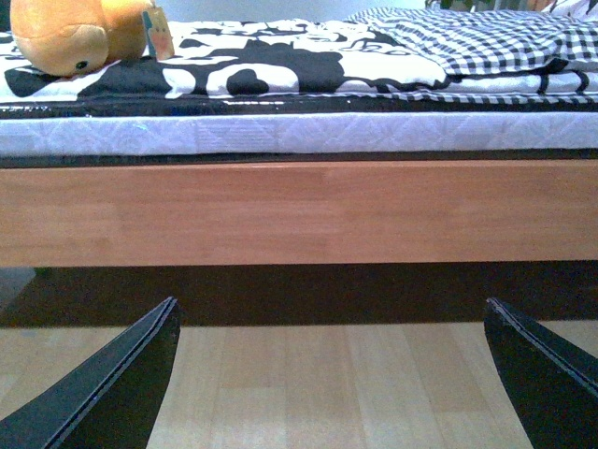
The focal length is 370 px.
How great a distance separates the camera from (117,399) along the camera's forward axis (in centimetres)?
7.1

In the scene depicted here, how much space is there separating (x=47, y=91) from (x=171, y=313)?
22.06 inches

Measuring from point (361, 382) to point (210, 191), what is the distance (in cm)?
46.0

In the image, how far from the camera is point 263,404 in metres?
0.667

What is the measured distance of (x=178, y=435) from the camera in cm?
61.7

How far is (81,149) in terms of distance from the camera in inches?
19.66

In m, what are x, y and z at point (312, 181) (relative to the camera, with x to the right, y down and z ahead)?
(0.018, -0.065, 0.515)

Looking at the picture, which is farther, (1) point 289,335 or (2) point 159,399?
(1) point 289,335

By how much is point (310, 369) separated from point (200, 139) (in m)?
0.483

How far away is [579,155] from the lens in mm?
531

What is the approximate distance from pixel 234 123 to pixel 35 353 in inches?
26.09

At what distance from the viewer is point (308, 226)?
1.800ft

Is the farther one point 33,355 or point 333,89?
point 33,355

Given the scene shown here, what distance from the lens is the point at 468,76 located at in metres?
0.537

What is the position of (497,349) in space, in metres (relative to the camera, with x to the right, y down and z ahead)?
(0.050, 0.030, 0.092)

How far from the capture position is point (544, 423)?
7.8 centimetres

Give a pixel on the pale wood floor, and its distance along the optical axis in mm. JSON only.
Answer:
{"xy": [309, 373], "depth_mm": 722}
